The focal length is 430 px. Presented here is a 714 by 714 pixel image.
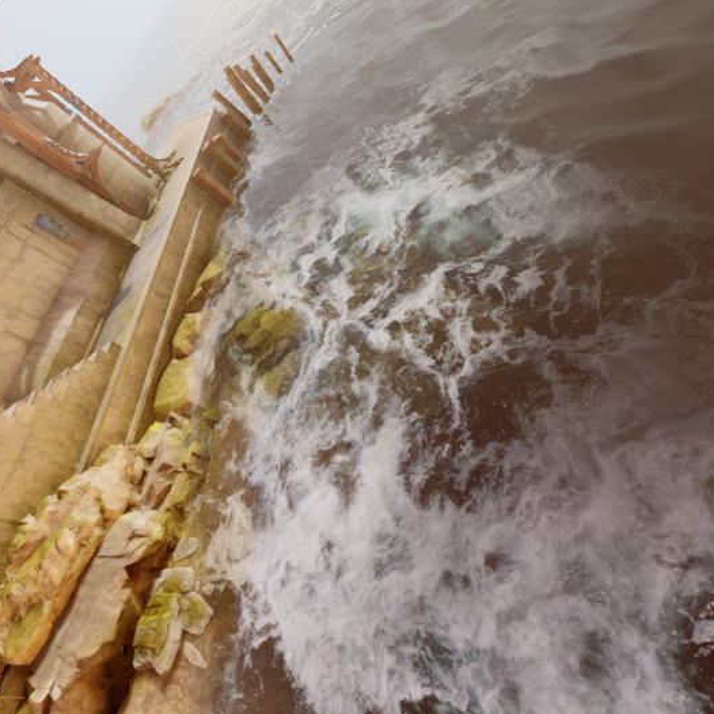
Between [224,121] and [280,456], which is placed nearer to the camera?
[280,456]

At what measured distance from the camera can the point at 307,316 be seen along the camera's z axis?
909 cm

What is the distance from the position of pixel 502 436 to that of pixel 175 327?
29.1 feet

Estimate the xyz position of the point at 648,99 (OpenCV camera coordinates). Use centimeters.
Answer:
(450, -400, 714)

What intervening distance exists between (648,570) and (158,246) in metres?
12.8

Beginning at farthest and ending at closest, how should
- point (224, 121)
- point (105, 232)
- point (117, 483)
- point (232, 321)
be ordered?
point (224, 121), point (105, 232), point (232, 321), point (117, 483)

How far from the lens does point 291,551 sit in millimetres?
6429

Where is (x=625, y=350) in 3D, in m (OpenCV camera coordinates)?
(3.17, -0.07, 5.39)

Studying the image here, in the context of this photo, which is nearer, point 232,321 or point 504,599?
point 504,599

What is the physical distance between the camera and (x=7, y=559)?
22.3 ft

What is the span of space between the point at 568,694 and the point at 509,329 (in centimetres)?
405

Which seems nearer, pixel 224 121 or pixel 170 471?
pixel 170 471

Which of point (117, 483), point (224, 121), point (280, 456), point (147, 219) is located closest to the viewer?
point (280, 456)

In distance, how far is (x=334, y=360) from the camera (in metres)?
7.95

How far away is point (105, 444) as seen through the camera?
8632 millimetres

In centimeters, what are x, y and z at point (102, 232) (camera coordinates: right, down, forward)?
(-811, -394, 1336)

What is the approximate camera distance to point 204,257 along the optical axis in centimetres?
1310

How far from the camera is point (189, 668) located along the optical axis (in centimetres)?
620

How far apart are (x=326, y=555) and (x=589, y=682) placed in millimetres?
3288

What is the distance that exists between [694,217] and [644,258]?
0.73 meters

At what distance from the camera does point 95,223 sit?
13.1m

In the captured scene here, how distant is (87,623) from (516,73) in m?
13.1

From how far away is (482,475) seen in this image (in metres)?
5.49
